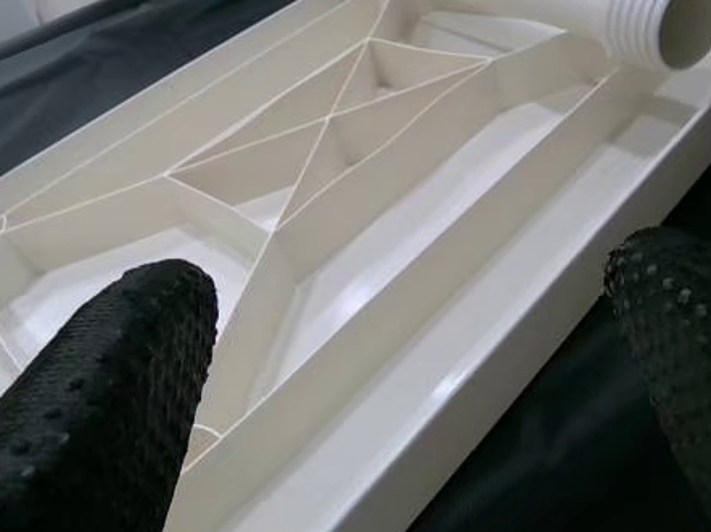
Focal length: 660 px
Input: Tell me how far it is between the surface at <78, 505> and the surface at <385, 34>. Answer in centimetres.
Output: 40.9 centimetres
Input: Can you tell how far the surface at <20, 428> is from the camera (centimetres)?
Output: 6.3 centimetres
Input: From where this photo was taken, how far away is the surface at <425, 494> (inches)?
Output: 7.5 inches
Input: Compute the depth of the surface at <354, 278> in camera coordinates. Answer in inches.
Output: 10.8 inches
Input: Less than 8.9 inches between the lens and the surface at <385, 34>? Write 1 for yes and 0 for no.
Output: 0
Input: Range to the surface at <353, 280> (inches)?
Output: 10.8 inches
